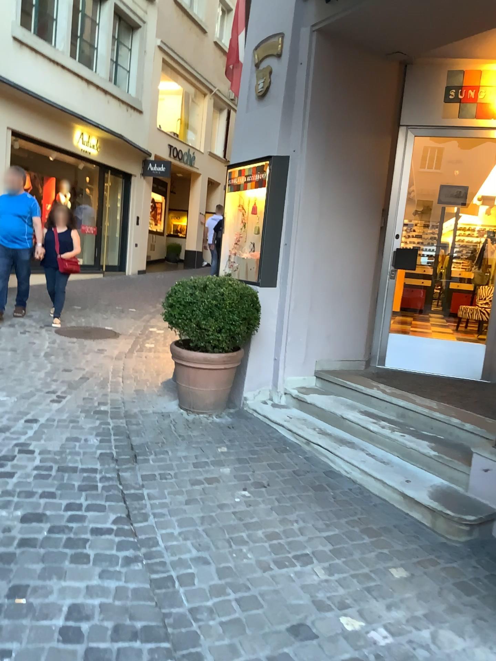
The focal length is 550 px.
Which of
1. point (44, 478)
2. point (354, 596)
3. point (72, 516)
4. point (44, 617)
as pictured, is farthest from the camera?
point (44, 478)

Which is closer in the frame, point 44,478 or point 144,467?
point 44,478

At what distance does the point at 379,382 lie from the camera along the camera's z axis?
166 inches

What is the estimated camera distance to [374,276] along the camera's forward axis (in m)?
4.68

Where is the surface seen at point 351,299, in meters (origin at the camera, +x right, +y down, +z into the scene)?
(0.86, -0.20, 4.54)

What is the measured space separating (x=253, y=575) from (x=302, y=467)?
3.80 ft

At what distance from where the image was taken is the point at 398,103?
4531mm

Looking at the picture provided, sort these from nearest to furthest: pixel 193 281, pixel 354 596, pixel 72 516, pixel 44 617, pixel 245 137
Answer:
pixel 44 617, pixel 354 596, pixel 72 516, pixel 193 281, pixel 245 137

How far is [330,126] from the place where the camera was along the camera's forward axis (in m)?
4.14

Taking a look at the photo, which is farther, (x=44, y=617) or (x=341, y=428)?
(x=341, y=428)

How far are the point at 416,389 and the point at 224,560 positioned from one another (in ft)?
7.34

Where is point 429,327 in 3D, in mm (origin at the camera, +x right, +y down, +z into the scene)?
(1602, 41, 4859)

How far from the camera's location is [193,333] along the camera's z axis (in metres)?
3.90

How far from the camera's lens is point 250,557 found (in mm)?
2297

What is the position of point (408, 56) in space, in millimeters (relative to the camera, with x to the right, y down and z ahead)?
(1306, -2161, 4469)

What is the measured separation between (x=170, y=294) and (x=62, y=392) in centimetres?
112

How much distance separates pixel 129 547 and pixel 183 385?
6.07ft

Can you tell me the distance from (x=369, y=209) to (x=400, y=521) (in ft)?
8.70

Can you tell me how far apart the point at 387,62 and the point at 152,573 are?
4077 millimetres

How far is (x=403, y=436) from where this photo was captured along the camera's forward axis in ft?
10.9

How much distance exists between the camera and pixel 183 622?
1.88 metres

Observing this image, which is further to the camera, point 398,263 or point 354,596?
point 398,263

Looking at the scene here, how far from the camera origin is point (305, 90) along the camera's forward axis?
401cm
